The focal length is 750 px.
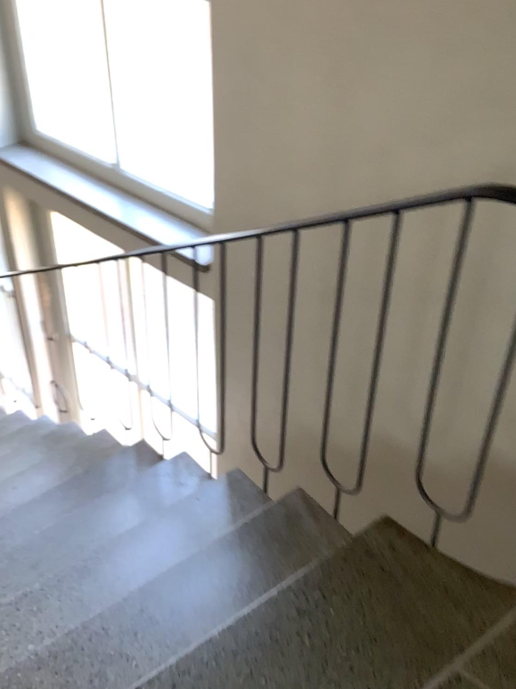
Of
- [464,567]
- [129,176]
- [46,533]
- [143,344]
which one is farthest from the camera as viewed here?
[129,176]

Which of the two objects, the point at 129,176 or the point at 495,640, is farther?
the point at 129,176

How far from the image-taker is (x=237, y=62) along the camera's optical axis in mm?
2180

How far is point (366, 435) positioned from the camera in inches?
79.4

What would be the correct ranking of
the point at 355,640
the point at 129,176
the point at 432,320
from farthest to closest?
the point at 129,176
the point at 432,320
the point at 355,640

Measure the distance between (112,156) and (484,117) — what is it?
6.35 feet

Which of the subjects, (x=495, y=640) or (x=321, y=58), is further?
(x=321, y=58)

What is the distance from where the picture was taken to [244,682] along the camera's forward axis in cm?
152

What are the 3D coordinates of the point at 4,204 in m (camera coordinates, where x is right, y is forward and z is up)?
(-1.36, 3.94, 0.74)

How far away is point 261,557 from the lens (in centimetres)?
197

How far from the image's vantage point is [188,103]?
2750 millimetres

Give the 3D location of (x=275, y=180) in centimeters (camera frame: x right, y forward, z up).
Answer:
(6, 230, 51)

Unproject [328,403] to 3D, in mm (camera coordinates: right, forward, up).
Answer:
(243, 2605, -204)

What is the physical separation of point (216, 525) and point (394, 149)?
119 centimetres

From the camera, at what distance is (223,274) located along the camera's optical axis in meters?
2.66

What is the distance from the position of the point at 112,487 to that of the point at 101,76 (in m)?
1.66

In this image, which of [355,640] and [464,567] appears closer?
[355,640]

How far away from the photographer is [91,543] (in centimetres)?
230

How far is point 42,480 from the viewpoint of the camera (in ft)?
9.65

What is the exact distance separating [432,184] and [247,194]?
0.71m

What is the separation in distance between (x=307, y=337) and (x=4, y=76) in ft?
6.75

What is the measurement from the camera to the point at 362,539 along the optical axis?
1.82 m

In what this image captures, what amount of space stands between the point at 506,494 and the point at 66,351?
2229 millimetres
